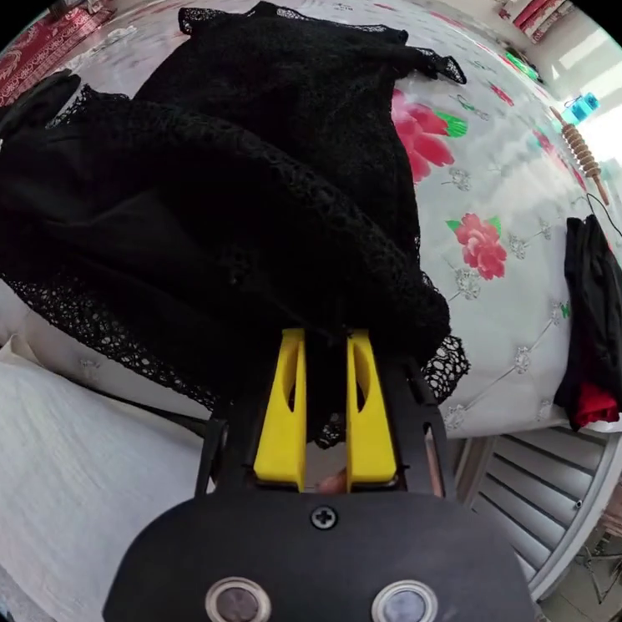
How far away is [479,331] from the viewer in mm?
228

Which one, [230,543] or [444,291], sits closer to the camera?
[230,543]

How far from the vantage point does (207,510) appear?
0.040m

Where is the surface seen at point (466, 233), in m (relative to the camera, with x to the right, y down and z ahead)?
(0.188, -0.100, 0.245)

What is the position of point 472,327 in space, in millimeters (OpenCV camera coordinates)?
(183, 14, 228)

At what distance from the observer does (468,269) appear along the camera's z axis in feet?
0.780

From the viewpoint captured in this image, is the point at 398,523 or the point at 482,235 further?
the point at 482,235

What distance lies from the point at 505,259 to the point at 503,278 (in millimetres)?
30

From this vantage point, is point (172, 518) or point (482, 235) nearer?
point (172, 518)

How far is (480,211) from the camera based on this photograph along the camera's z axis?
0.252m

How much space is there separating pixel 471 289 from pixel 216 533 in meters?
0.298

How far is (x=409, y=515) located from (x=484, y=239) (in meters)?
0.322

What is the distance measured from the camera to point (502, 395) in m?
0.222

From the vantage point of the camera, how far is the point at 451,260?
0.777ft

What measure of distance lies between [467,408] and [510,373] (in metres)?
0.080

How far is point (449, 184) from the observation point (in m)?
0.253

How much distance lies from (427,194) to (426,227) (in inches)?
1.94

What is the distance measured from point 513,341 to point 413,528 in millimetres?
306

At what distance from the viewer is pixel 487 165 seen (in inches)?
10.63

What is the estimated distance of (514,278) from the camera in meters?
0.244

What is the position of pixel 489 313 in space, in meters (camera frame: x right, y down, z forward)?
(0.213, -0.003, 0.233)
